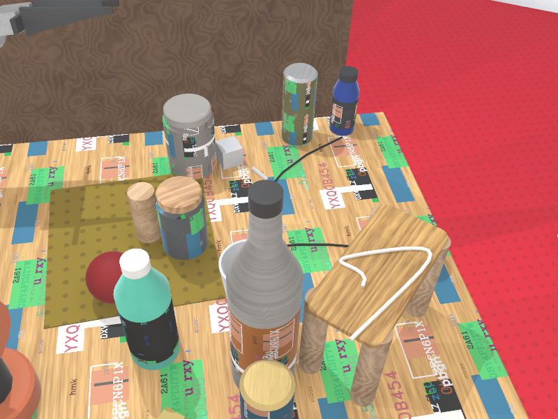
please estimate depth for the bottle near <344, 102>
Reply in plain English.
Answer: Along the camera's viewing axis, the bottle near <344, 102> is 976 mm out.
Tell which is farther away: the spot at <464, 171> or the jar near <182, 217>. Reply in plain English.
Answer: Looking at the spot at <464, 171> and the jar near <182, 217>, the one further back is the spot at <464, 171>.
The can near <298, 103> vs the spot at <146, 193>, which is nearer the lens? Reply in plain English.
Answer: Between the can near <298, 103> and the spot at <146, 193>, the one closer to the camera is the spot at <146, 193>.
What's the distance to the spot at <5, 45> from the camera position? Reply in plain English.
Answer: Relative to the camera, the spot at <5, 45> sits at a depth of 1165 mm.
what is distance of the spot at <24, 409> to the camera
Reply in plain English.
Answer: The camera is separated from the spot at <24, 409> by 647 mm.
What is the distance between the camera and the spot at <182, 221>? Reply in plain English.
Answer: In this image, the depth of the spot at <182, 221> is roughly 764 mm.
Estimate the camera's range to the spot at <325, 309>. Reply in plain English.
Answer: The spot at <325, 309> has a depth from the camera of 615 mm.
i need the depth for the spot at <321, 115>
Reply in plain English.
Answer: The camera depth at the spot at <321, 115> is 1425 mm.
